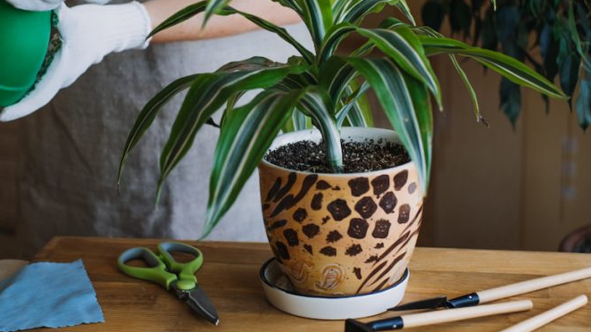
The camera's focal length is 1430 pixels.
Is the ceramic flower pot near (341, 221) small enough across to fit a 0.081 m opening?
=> No.
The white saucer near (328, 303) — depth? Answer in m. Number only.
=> 1.29
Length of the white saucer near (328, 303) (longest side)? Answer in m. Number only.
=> 0.12
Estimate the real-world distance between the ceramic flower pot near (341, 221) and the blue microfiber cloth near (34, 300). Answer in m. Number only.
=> 0.31
